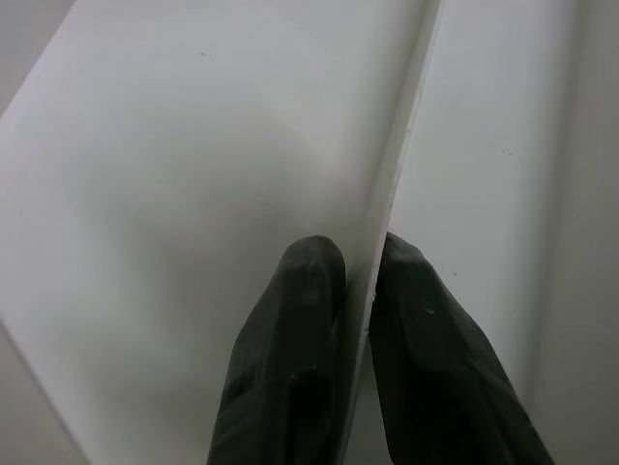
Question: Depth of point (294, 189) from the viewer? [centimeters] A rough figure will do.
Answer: 12 cm

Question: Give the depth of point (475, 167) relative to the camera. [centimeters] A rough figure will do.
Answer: 12 cm

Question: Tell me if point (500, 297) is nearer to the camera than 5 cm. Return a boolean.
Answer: false

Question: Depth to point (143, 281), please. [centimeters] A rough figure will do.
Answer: 11 cm

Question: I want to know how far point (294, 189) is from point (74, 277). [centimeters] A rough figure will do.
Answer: 7 cm

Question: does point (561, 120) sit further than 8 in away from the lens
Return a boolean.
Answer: false

